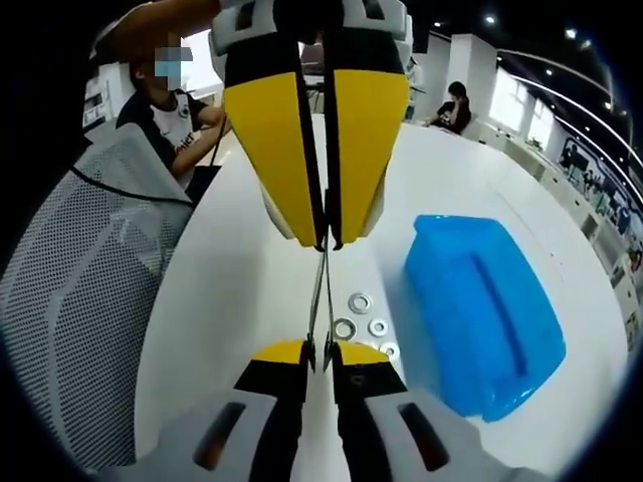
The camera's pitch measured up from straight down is 45 deg.
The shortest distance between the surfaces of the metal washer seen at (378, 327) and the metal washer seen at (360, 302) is 0.9 cm.
